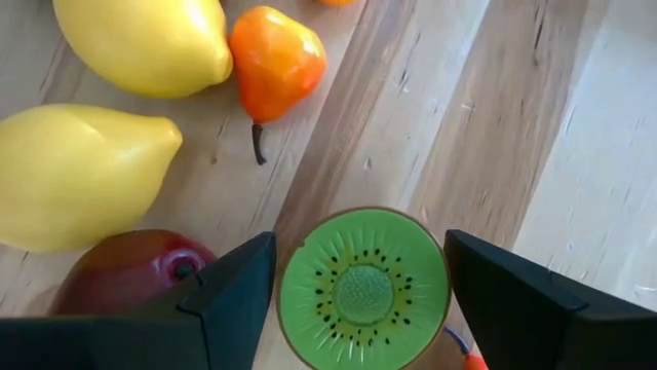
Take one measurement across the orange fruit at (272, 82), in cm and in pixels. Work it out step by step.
Actual size ≈ 2.8 cm
Edge pixels: (240, 89), (324, 72)
Size in pixels = √((324 - 240)² + (89 - 72)²) = 86 px
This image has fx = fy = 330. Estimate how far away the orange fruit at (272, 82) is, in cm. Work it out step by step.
Distance from the camera = focal length · actual size / size in pixels = 330 · 2.8 / 86 = 10.7 cm
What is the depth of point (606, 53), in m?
0.128
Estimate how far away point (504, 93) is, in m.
0.127
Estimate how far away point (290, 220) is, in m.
0.124
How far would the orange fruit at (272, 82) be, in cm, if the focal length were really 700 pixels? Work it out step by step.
Distance from the camera = focal length · actual size / size in pixels = 700 · 2.8 / 86 = 22.8 cm
